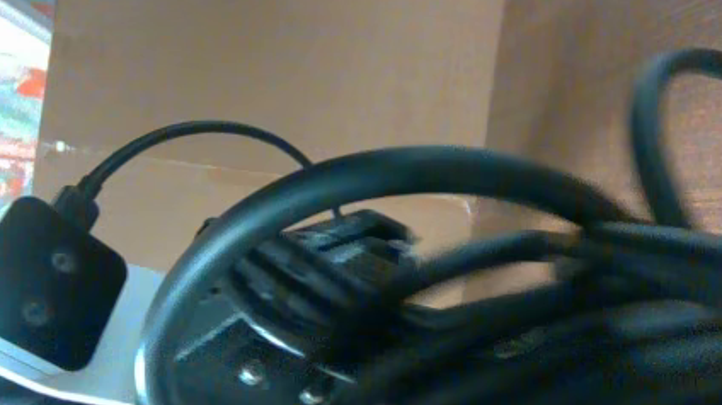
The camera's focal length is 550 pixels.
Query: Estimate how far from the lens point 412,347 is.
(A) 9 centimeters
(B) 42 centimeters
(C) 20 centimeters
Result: A
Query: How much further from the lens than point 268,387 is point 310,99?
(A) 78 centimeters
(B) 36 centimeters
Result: A
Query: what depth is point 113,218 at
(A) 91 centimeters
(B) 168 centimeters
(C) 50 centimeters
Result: A
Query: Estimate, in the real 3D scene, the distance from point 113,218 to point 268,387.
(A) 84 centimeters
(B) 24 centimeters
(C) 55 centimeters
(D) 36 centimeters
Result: A
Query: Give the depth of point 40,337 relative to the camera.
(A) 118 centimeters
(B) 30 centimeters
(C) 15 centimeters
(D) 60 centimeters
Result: C
